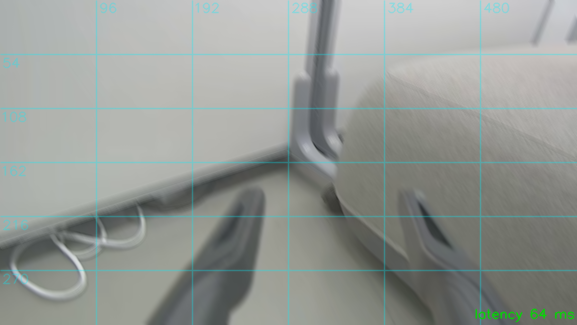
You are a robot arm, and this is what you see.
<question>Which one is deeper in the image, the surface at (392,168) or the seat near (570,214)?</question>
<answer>When the seat near (570,214) and the surface at (392,168) are compared by camera distance, the farther is the surface at (392,168).</answer>
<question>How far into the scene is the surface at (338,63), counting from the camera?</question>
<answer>The distance from the camera to the surface at (338,63) is 78.3 centimeters.</answer>
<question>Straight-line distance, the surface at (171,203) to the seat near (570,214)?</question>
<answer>distance from the surface at (171,203) to the seat near (570,214) is roughly 65.6 centimeters</answer>
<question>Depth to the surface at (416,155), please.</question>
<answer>Measured from the camera, the surface at (416,155) is 42.6 centimeters away.</answer>
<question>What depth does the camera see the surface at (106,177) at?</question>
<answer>From the viewpoint of this photo, the surface at (106,177) is 59.9 centimeters away.</answer>
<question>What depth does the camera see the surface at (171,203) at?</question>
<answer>The z-distance from the camera to the surface at (171,203) is 73.2 centimeters.</answer>
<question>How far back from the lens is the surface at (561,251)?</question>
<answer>The camera depth at the surface at (561,251) is 29.7 centimeters.</answer>
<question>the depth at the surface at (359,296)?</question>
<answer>Looking through the camera, the surface at (359,296) is about 56.3 centimeters away.</answer>
